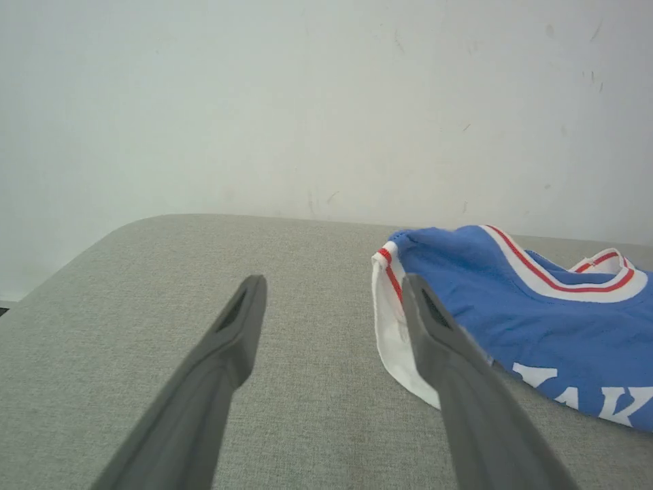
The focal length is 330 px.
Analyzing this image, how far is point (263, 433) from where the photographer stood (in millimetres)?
203

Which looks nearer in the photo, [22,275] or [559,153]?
[559,153]

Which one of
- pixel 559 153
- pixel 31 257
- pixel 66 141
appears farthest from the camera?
pixel 31 257

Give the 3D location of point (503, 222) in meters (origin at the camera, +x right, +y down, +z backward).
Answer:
(0.313, -0.040, -0.574)

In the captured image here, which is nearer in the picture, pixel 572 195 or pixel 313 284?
pixel 313 284

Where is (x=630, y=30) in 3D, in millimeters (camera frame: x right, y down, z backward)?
(412, -292, -403)

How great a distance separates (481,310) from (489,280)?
0.079 ft

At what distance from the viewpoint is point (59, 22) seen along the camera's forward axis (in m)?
0.481

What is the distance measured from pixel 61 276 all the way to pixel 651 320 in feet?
1.749

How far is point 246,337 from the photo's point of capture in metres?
0.082

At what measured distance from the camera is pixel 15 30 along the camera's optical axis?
0.492m

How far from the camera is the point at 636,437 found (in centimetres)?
19.0

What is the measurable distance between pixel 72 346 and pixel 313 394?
0.198 m

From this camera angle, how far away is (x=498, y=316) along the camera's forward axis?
8.47 inches

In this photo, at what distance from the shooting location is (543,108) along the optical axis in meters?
0.470

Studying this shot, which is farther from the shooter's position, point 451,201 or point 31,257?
point 31,257

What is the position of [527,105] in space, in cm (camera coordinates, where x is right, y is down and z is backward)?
(29.8, -20.7, -47.1)

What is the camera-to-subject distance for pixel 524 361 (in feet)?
0.694

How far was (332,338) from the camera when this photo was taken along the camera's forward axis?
0.262 metres

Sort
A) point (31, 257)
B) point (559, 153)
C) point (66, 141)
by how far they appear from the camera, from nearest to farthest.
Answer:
point (559, 153), point (66, 141), point (31, 257)

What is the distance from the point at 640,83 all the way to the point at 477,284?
48.1cm

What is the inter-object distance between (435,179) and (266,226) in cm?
29.0

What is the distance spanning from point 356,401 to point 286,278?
148 millimetres
